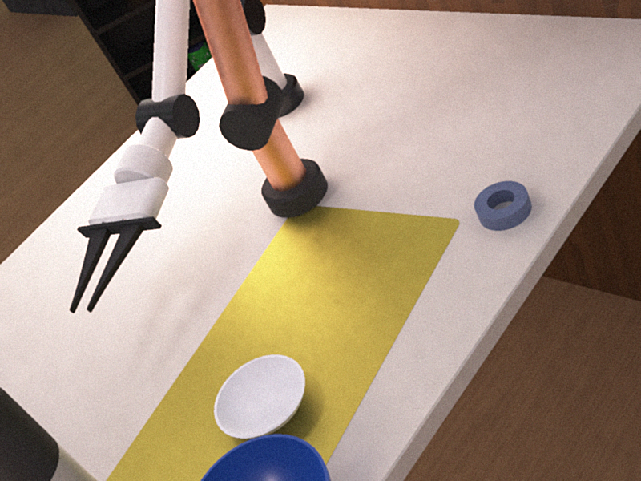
> From the viewpoint of this shot, is the bowl located at (260, 397) under 160 centimeters away?
A. No B. Yes
B. Yes
> Give the depth of the surface at (9, 22) relative to the camera.
A. 831.3 centimeters B. 414.6 centimeters C. 1666.8 centimeters
B. 414.6 centimeters
> Which is farther out, the surface at (8, 377) or the surface at (287, 394)?
A. the surface at (8, 377) B. the surface at (287, 394)
A. the surface at (8, 377)
> For this photo, is the surface at (488, 203) or the surface at (485, 87) closer to the camera?
A. the surface at (488, 203) B. the surface at (485, 87)
A. the surface at (488, 203)
> Does the surface at (256, 342) fall at a range of less than 200 centimeters from the camera?
A. No B. Yes
B. Yes
> how far away is the surface at (193, 112) from the camera in this shot
A. 118.9 centimeters B. 180.8 centimeters
A. 118.9 centimeters
> distance from the surface at (8, 377) to the bowl located at (260, 397)?
A. 70.3 centimeters B. 13.7 centimeters C. 40.7 centimeters D. 23.6 centimeters
C. 40.7 centimeters
> How much distance lies between the surface at (193, 112) and the surface at (485, 87), point to point?
A. 21.4 centimeters B. 39.5 centimeters C. 73.2 centimeters
B. 39.5 centimeters
